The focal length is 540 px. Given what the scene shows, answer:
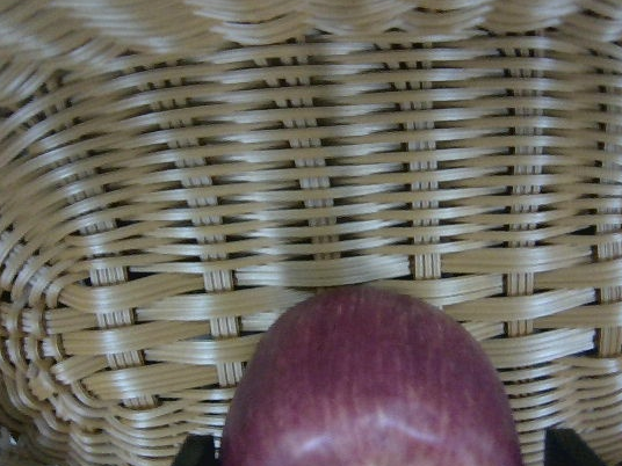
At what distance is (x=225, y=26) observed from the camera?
13.6cm

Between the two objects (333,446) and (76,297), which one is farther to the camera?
(76,297)

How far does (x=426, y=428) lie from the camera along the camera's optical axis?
4.29 inches

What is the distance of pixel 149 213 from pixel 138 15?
0.05m

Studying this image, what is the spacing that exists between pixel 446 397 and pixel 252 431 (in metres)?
0.04

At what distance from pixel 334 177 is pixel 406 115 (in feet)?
0.09

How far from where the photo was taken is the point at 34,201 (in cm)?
15.7

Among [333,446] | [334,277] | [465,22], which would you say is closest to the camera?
[333,446]

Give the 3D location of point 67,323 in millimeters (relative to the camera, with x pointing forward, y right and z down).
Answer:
(169, -75, 28)

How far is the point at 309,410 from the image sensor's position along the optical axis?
0.12 meters

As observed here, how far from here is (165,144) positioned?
0.15 metres

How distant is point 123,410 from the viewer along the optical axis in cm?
17.9

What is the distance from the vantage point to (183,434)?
0.18 meters

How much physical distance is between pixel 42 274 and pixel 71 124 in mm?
47

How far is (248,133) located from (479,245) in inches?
3.00

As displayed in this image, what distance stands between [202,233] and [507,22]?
0.332 ft

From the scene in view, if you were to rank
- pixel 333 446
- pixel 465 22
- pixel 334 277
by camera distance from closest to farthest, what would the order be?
pixel 333 446
pixel 465 22
pixel 334 277

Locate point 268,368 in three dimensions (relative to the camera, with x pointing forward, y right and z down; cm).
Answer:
(13.3, -1.0, 3.3)

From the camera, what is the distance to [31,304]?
16.7cm

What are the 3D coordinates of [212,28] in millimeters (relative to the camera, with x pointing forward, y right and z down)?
(136, -24, -50)

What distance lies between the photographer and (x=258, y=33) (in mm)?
139

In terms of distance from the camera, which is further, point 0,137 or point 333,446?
point 0,137
